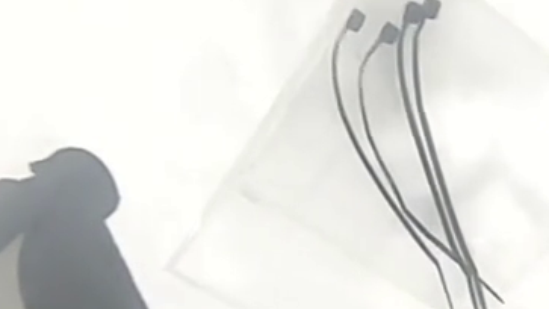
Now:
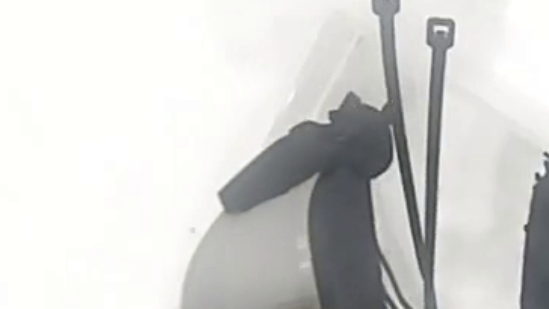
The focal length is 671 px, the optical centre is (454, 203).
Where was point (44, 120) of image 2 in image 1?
out of view
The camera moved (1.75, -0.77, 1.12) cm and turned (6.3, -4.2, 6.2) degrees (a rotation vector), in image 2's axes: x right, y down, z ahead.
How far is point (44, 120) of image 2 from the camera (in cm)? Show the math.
Match in image 1: out of view, so can't triangulate
Estimated depth ≈ 17.3 cm
